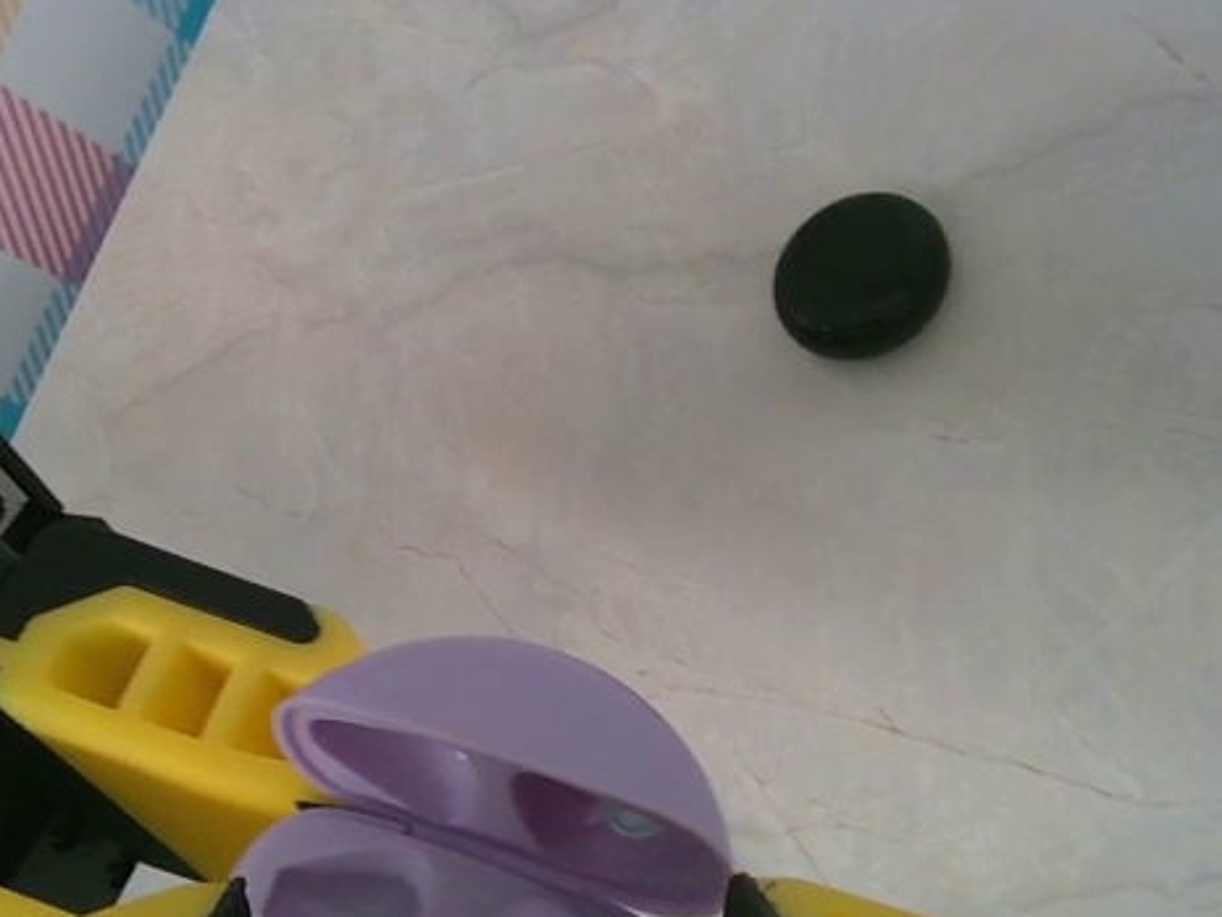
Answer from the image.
Is the black puck's width under 10 centimeters?
yes
Camera-to-black puck range in cm? Roughly is fine. Tell me briefly.
Depth: 29 centimeters.
